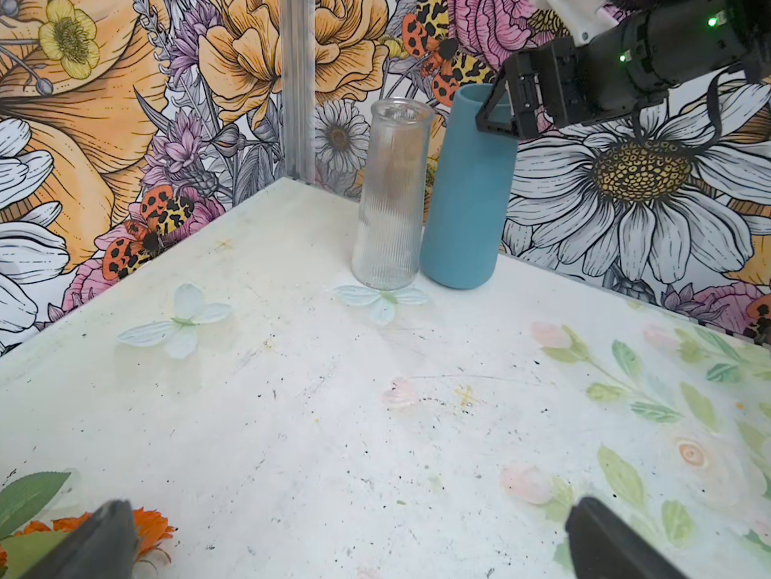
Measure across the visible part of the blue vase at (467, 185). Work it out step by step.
Physical size ~ 8.5 cm
Edge pixels: (435, 179), (509, 193)
Size in the image = sqrt((509 - 435)**2 + (193 - 179)**2) = 75 px
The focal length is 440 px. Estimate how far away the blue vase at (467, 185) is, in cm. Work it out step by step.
Distance from the camera = focal length * physical size / size in the image = 440 * 8.5 / 75 = 49.9 cm
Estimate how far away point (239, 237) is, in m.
0.629
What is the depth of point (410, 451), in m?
0.395
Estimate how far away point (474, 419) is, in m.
0.422
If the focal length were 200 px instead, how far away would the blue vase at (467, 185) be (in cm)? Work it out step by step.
Distance from the camera = focal length * physical size / size in the image = 200 * 8.5 / 75 = 22.7 cm
